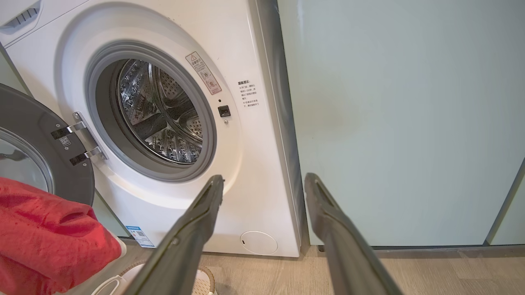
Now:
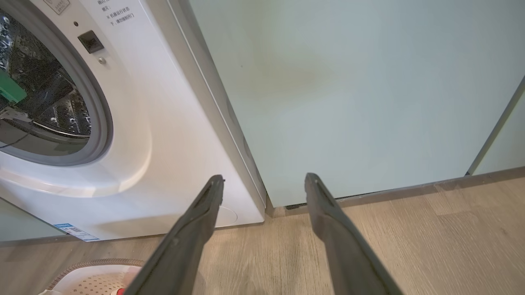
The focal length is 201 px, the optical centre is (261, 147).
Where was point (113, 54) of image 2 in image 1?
[235, 120]
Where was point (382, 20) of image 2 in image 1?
[404, 122]
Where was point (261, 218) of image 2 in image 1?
[297, 254]
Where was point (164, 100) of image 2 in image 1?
[256, 150]
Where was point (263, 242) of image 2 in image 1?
[296, 276]
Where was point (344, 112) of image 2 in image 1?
[376, 174]
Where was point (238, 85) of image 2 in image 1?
[306, 147]
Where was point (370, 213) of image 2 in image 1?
[396, 267]
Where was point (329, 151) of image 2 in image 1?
[363, 202]
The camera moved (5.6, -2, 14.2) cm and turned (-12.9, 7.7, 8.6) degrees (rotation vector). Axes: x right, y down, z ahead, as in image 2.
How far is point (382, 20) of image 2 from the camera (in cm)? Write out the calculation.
Match in image 1: (404, 122)
Lens distortion: small
Without the rotation = (404, 122) rotated by (12.9, -7.7, -8.6) degrees = (366, 59)
Parallax in y = 59 − 20 = 39 px
Pixels from centre = 59 − 147 = -88 px
Depth = (focal length × move down − pixels from centre × move ahead) / parallax = (201 × (-2) − (-88) × 14.2) / 39 = (-402 − (-1249.6)) / 39 = 847.6 / 39 = 21.7 cm
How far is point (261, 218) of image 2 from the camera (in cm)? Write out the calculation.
Match in image 1: (297, 254)
Lens distortion: small
Without the rotation = (297, 254) rotated by (12.9, -7.7, -8.6) degrees = (279, 196)
Parallax in y = 196 − 218 = -22 px
Pixels from centre = 196 − 147 = 49 px
Depth = (focal length × move down − pixels from centre × move ahead) / parallax = (201 × (-2) − 49 × 14.2) / (-22) = (-402 − 695.8) / (-22) = -1097.8 / (-22) = 49.9 cm
